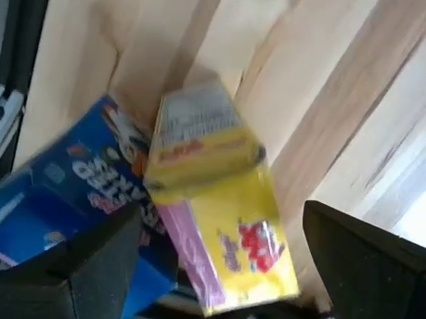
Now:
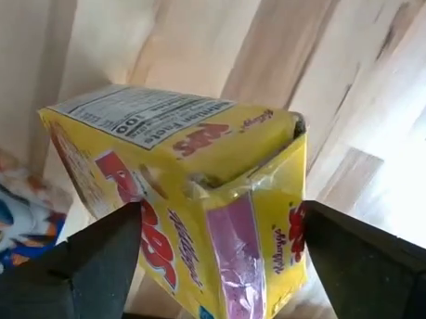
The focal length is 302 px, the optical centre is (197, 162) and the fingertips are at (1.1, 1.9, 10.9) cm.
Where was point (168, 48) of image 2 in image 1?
[294, 30]
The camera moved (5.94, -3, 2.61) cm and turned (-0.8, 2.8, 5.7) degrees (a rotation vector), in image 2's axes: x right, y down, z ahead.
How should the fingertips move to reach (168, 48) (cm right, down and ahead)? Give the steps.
Same point in image 1: (294, 30)
Lens distortion: small
Without the rotation = (294, 30) rotated by (0.8, -2.8, -5.7) degrees = (265, 19)
Disparity in x = 265 - 168 = 97 px
Pixels from centre = 265 - 197 = 68 px
Depth = (focal length · move right - pixels from centre · move ahead) / disparity = (302 · 5.94 - 68 · 2.61) / 97 = (1793.88 - 177.48) / 97 = 1616.4 / 97 = 16.7 cm
Right of the camera = (x - centre x) · depth / focal length = (168 - 197) · 16.7 / 302 = -1.6 cm
Down from the camera = (y - centre y) · depth / focal length = (48 - 162) · 16.7 / 302 = -6.3 cm
Offset = (right, down, depth) - fingertips = (-1.6, -6.3, 16.7) - (1.1, 1.9, 10.9) = (-2.7, -8.2, 5.8) cm
Is that point where the fingertips would close? no
